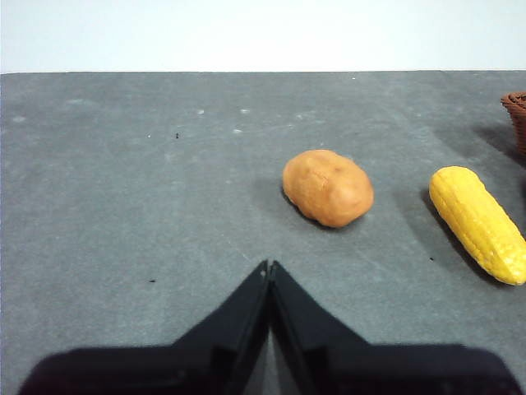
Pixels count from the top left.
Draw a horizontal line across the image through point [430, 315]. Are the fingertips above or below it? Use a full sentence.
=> The fingertips appear above point [430, 315] in the image.
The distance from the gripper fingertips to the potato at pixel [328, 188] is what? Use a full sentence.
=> Right now, the potato at pixel [328, 188] is 0.177 metres from the gripper tips.
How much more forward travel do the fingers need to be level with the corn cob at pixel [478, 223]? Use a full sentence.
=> In the gripper's forward direction, the gap from the tips to the corn cob at pixel [478, 223] measures 0.148 metres.
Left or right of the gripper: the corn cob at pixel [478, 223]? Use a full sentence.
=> To bring the tool in line with the corn cob at pixel [478, 223], nudge it right.
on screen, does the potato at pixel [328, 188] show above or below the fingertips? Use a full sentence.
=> The potato at pixel [328, 188] appears above the fingertips in the image.
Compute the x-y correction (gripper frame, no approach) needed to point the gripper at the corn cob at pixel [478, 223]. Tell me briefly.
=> Move the gripper 0.161 metres right and 0.047 metres down.
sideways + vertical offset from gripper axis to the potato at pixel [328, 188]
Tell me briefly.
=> It's 0.048 metres right and 0.026 metres down.
